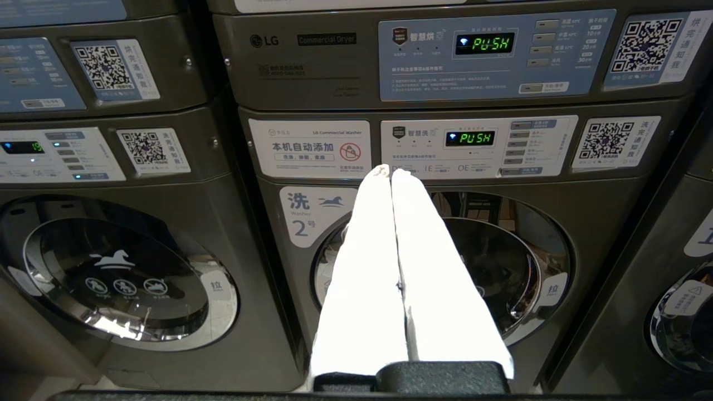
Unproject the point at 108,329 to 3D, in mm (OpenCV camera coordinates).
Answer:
(-676, 343, 985)

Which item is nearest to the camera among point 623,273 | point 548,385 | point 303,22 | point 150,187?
point 303,22

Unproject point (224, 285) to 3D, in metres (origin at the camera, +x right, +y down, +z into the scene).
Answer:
(-0.304, 0.187, 0.834)

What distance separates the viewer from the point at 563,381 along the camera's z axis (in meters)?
1.02

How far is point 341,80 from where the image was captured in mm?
499

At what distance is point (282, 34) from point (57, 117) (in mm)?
394

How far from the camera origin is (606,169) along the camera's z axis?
0.57 meters

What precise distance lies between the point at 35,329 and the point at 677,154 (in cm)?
162.4

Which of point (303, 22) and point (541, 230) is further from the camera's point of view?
point (541, 230)

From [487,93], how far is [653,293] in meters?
0.58

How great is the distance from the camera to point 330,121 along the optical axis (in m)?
0.54

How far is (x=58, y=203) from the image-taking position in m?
0.70

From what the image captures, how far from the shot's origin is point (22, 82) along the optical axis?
20.92 inches

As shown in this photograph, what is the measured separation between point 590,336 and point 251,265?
818 mm

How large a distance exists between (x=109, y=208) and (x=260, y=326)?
0.45 metres

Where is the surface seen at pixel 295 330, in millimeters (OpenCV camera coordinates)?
(-181, 368, 1059)

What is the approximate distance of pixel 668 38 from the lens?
1.477ft

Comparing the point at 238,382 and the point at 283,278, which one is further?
the point at 238,382

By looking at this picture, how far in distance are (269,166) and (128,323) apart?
70.1 cm

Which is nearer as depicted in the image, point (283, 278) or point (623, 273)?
point (623, 273)

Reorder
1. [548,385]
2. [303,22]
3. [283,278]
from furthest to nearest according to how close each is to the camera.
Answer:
[548,385]
[283,278]
[303,22]

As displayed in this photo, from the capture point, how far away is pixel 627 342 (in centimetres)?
83.9

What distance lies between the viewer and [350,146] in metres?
0.57
